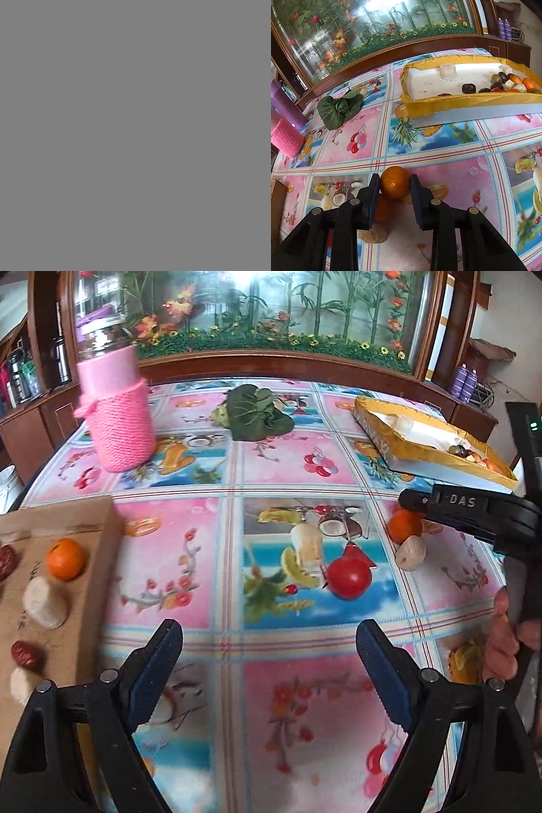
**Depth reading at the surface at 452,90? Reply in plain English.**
Maybe 8.9 in.

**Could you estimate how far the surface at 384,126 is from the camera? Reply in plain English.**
The surface at 384,126 sits about 8.2 in away.

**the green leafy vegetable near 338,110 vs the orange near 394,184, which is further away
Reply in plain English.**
That's the green leafy vegetable.

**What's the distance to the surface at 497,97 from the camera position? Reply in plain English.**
About 4.9 in from the camera.

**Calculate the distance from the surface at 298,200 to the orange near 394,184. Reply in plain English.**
Best guess: 8.4 in.

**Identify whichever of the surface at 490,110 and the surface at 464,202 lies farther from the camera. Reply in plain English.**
The surface at 490,110 is further.

